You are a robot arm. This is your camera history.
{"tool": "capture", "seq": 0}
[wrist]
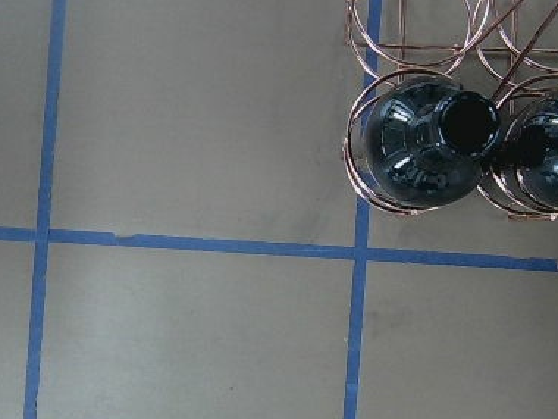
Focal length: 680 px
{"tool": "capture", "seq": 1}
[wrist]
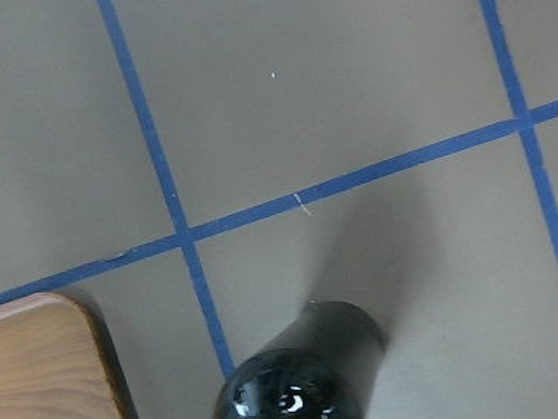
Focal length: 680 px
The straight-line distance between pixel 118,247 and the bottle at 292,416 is 24.2 cm.
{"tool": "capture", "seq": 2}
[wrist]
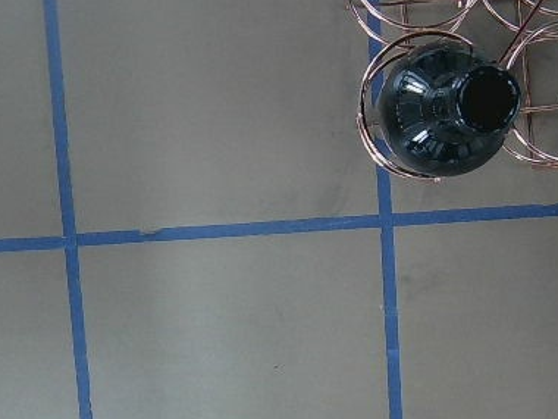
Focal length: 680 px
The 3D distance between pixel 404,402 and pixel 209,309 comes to 16.8 cm.
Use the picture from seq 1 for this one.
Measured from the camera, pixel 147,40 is 48.1 cm away.
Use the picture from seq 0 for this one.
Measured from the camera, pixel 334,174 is 52.1 cm away.
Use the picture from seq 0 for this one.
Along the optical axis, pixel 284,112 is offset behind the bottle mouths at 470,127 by 26.1 cm.
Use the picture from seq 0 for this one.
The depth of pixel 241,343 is 52.2 cm.
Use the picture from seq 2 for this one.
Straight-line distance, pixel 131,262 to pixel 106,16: 18.5 cm.
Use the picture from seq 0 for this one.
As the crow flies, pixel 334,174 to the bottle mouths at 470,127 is 25.8 cm.
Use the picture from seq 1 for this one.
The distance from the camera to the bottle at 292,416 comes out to 29.5 cm.
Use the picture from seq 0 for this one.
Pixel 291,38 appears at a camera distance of 52.9 cm.
